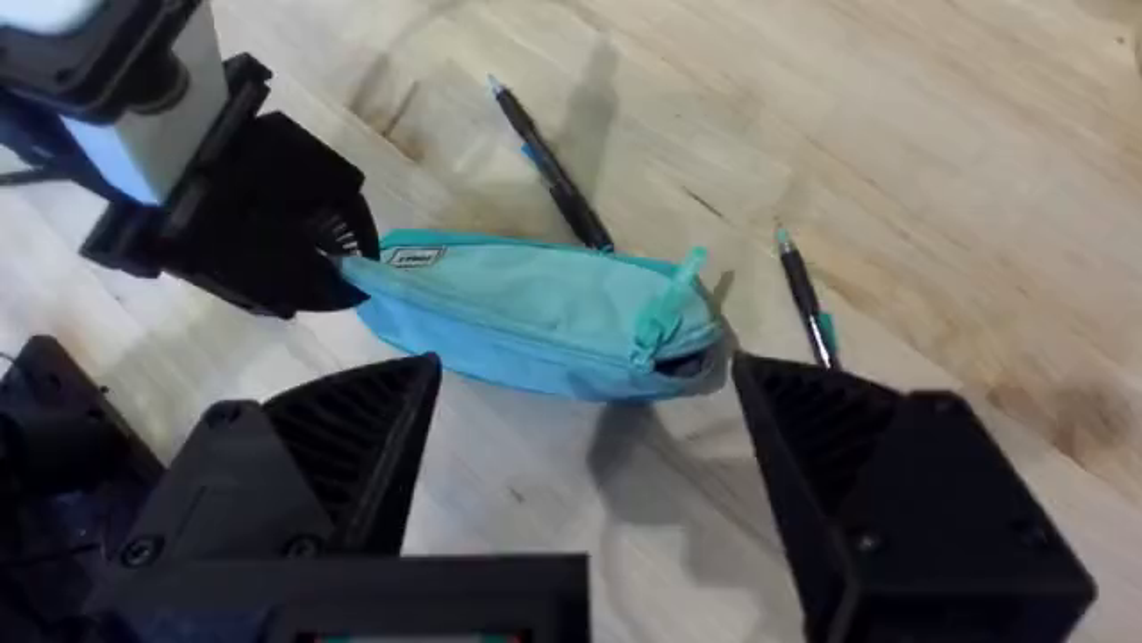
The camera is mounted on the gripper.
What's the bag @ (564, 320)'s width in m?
0.079 meters
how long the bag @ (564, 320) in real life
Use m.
0.190 meters
